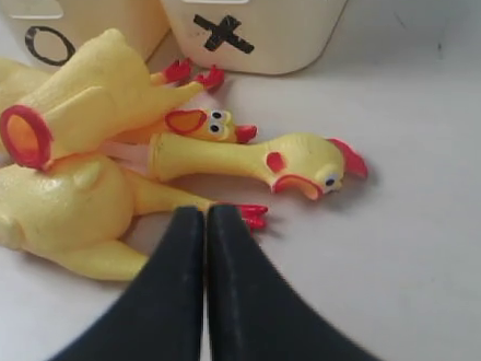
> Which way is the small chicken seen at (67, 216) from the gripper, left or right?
Left
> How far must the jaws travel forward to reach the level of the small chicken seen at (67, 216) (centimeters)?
22.2 centimeters
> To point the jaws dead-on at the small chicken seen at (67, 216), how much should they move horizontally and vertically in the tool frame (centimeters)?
9.2 centimeters left; 13.3 centimeters down
